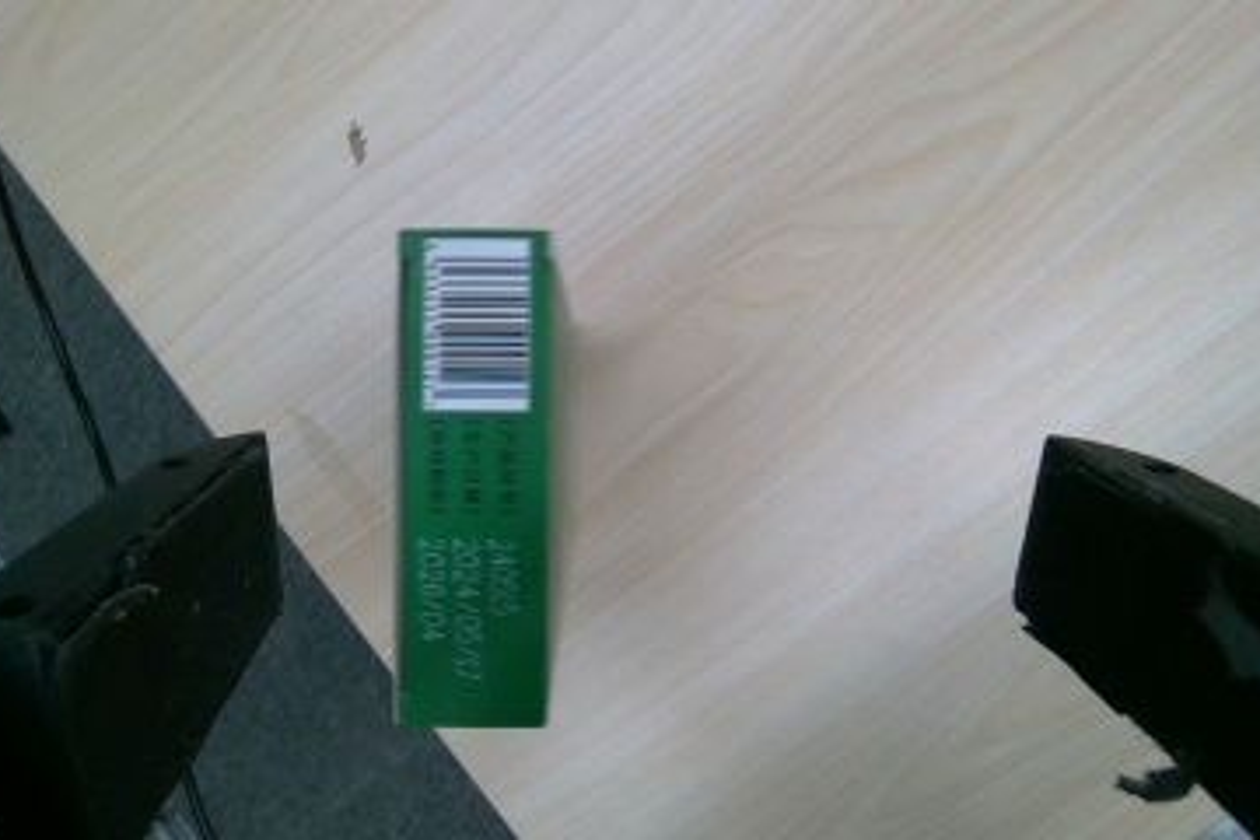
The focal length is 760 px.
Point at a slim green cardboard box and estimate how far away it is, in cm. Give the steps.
Location: (474, 481)
Edges: (472, 726), (477, 229)
Size in the image = √((477 - 472)² + (726 - 229)²) = 497 px
Physical size ≈ 9.1 cm
Distance = focal length × physical size / size in the image = 760 × 9.1 / 497 = 13.9 cm
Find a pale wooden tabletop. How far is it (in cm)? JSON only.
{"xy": [887, 264], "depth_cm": 27.0}
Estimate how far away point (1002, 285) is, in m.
0.267
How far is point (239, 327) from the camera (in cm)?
28.9
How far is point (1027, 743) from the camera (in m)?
0.269
